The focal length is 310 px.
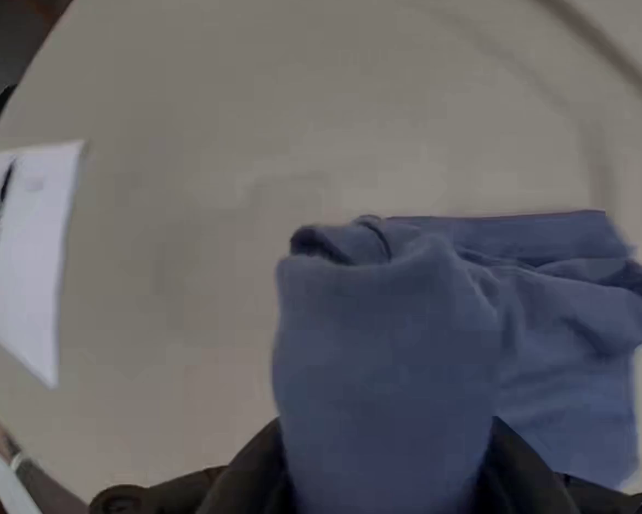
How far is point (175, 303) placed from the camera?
0.19 metres

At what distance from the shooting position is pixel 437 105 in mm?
178

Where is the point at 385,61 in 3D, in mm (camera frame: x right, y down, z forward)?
(39, -139, 190)

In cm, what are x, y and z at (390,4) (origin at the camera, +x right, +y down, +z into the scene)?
(4.4, -20.8, 19.8)

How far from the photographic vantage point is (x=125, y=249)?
0.662 ft

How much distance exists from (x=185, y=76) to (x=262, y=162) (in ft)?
0.40

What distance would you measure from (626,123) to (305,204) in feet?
0.85

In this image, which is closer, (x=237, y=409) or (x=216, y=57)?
(x=237, y=409)

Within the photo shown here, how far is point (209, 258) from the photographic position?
18.7cm

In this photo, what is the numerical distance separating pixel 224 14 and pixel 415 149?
22.7cm

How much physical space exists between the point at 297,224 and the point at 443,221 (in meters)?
0.08

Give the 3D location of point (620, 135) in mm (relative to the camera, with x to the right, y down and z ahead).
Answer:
(221, -98, 148)

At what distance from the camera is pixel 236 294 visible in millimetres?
181

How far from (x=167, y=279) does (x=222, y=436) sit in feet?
0.34

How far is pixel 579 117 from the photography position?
157mm

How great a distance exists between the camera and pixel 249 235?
185 mm

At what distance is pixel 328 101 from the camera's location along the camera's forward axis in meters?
0.19

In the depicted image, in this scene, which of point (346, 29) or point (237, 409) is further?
point (346, 29)

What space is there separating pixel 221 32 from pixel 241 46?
3.6cm

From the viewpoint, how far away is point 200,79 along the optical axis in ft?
0.71
